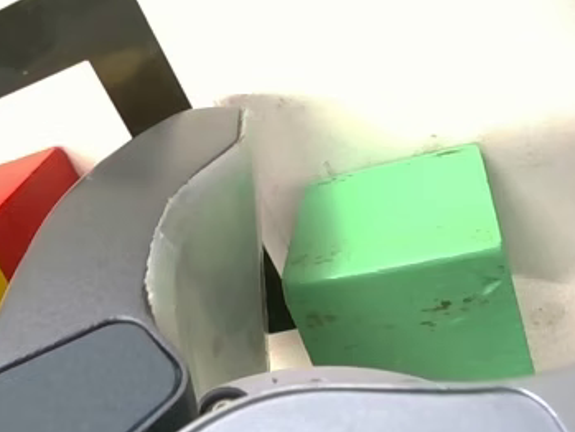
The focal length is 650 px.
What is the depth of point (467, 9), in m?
0.13
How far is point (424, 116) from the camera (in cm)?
13.9
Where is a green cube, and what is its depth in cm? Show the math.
Position in the image: (396, 279)
Edge pixels: (290, 308), (505, 256)
Size in the image = sqrt((505 - 290)^2 + (308 - 256)^2) = 221 px
Physical size: about 3.9 cm
Distance = focal length * physical size / size in the image = 650 * 3.9 / 221 = 11.5 cm
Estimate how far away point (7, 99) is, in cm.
15.9
